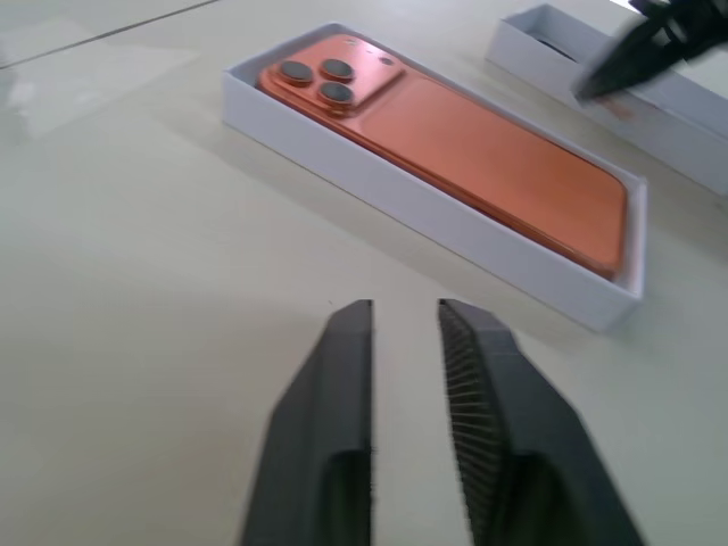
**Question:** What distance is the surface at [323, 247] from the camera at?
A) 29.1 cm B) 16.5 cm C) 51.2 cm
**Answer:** B

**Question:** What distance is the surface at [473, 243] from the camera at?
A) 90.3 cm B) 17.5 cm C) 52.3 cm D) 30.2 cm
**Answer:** B

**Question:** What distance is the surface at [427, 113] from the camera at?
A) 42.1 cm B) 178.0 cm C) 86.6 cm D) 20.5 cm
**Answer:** D

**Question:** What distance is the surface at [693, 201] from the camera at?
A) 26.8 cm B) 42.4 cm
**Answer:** A

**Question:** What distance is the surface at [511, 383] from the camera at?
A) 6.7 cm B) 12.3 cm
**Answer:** A

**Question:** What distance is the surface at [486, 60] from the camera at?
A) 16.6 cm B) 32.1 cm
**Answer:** B

